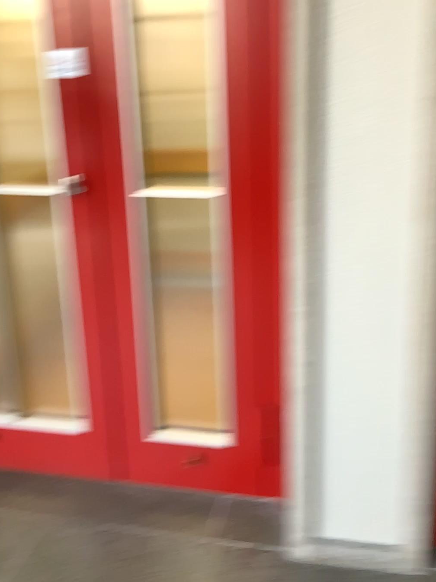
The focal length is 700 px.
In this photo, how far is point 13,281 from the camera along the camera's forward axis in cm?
266

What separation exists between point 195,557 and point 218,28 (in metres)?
1.58

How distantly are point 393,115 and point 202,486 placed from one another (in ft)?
4.75

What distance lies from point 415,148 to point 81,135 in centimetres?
103

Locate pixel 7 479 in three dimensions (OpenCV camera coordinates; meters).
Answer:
(-0.77, 0.69, 2.62)

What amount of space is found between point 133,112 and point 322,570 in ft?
4.88

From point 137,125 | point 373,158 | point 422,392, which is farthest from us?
point 137,125

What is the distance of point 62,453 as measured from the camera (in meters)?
2.60

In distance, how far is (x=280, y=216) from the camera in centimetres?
211

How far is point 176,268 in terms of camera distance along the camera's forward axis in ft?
14.1

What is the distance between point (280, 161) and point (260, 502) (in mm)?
1159

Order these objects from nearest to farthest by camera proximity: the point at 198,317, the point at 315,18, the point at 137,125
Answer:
the point at 315,18 < the point at 137,125 < the point at 198,317

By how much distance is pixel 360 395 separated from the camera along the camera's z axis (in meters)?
2.00

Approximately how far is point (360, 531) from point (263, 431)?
0.44 meters

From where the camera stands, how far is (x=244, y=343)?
7.39ft

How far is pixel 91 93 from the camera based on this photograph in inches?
82.9

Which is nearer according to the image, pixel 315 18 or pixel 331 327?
pixel 315 18

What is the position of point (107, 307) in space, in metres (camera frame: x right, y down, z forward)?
(-0.37, 0.05, 2.34)

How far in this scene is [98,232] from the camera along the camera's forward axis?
88.9 inches

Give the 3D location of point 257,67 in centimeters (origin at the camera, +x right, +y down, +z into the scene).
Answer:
(11, -64, 196)

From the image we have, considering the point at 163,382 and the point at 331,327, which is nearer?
the point at 331,327

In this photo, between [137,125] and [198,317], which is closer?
[137,125]

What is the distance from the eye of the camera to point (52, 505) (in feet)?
8.07
